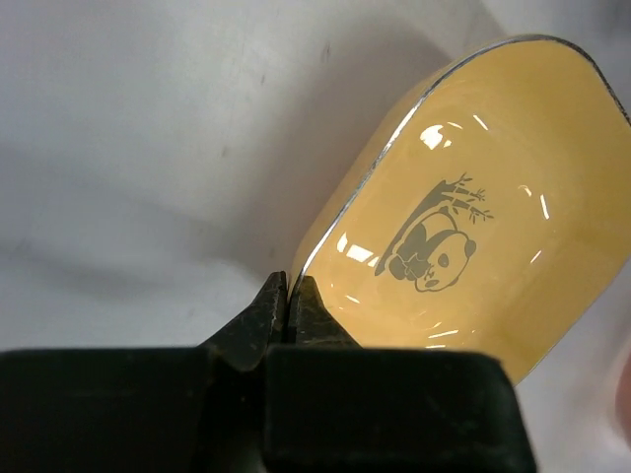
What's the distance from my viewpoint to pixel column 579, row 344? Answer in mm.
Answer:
300
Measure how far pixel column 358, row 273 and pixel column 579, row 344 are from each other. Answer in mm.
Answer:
239
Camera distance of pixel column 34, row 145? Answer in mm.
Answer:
120
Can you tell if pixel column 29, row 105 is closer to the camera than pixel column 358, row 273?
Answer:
Yes
